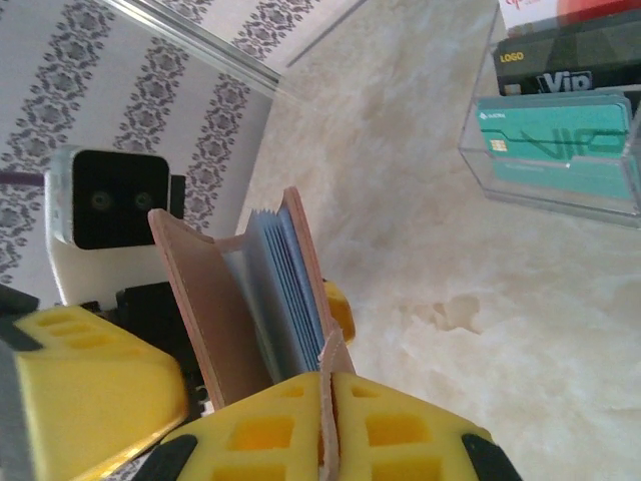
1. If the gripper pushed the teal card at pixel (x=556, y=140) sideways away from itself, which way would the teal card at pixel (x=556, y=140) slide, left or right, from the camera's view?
right
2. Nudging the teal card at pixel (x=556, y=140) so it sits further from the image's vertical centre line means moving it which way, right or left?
right
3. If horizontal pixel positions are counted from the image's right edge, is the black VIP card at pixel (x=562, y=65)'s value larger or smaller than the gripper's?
smaller
